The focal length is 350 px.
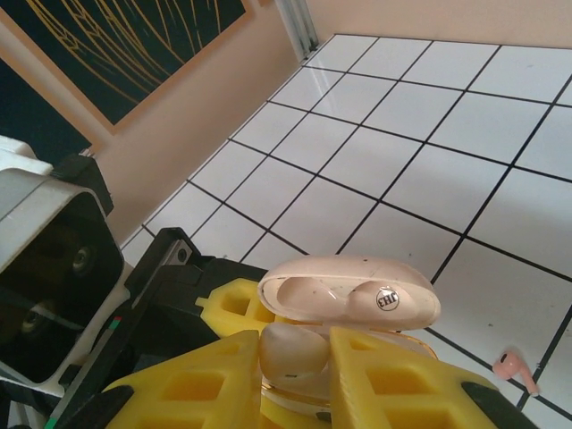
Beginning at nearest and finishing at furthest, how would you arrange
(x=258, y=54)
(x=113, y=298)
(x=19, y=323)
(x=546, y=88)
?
(x=19, y=323)
(x=113, y=298)
(x=546, y=88)
(x=258, y=54)

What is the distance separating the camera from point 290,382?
87 millimetres

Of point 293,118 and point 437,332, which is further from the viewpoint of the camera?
point 293,118

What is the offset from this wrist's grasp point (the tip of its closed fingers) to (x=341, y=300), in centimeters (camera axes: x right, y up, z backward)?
(1.5, 0.9, -1.5)

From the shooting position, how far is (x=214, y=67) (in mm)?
622

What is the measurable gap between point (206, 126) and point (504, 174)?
48.4cm

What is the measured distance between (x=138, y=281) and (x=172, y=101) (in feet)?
1.700

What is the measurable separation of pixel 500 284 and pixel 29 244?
34.3 cm

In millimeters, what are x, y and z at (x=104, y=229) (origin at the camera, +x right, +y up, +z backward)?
(-51, -3, -99)

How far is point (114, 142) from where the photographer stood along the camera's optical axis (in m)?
0.554

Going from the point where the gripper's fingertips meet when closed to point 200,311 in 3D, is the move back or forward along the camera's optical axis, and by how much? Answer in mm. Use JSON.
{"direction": "forward", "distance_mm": 31}

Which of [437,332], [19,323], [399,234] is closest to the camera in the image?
[19,323]

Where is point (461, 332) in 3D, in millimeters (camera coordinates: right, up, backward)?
(150, -98, -299)

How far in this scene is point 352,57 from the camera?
23.81 inches

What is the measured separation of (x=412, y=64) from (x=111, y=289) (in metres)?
0.552

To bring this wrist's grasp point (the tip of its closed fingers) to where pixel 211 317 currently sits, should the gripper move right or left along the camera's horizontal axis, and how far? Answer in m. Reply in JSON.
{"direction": "left", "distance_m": 0.028}

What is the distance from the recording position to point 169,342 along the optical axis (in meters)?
0.129

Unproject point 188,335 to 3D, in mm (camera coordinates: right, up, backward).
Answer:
(-37, -45, -134)

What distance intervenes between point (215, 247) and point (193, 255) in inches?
11.96

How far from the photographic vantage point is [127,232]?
56.1 centimetres

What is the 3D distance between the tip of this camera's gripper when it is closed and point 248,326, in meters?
0.032

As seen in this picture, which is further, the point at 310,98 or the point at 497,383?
the point at 310,98

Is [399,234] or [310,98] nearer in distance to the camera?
[399,234]

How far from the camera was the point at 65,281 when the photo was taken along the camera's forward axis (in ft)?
0.293

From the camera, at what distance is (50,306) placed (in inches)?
3.39

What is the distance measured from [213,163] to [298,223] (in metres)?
0.220

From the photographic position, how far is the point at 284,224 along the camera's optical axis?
0.444 metres
